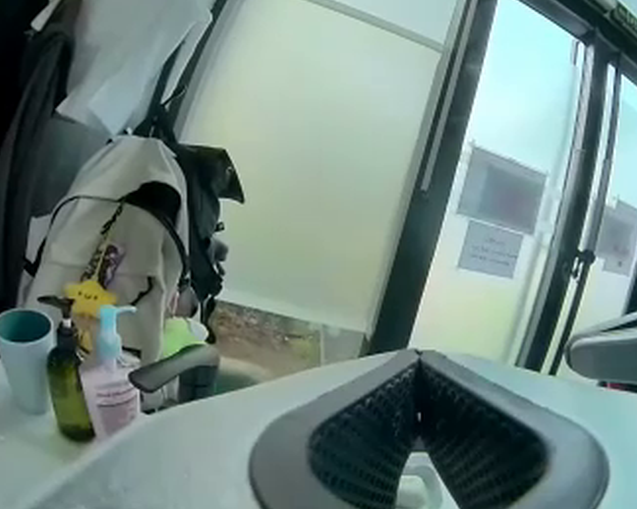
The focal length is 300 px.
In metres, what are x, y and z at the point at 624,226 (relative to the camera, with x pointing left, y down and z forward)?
(-1.691, -0.089, 1.100)

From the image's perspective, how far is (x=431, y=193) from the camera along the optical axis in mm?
1062

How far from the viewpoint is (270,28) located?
996mm

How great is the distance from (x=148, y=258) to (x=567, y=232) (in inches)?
61.71

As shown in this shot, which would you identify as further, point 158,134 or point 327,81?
point 327,81

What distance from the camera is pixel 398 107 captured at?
1042mm

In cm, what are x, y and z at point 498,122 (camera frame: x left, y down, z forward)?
(-74.9, -56.2, 102.3)

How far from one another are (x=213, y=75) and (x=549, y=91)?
59.52 inches

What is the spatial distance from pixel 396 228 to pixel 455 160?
36.8cm

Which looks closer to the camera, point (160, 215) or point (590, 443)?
point (590, 443)

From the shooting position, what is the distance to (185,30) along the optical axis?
1.876ft

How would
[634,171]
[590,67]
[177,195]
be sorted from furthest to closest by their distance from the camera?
[634,171] → [590,67] → [177,195]

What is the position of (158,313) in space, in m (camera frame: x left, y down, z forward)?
(0.287, 0.108, 0.540)

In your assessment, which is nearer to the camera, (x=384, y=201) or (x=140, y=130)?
(x=140, y=130)

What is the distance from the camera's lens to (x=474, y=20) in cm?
91.7

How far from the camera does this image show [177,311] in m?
0.613

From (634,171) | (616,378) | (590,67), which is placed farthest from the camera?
(634,171)

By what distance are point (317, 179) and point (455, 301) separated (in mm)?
765

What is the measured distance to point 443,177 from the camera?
105.1 centimetres

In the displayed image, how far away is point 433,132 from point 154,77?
88.7cm

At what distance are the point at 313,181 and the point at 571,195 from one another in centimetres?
119.8

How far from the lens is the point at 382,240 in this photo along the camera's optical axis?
1140 mm

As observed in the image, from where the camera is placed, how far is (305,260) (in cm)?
115.8
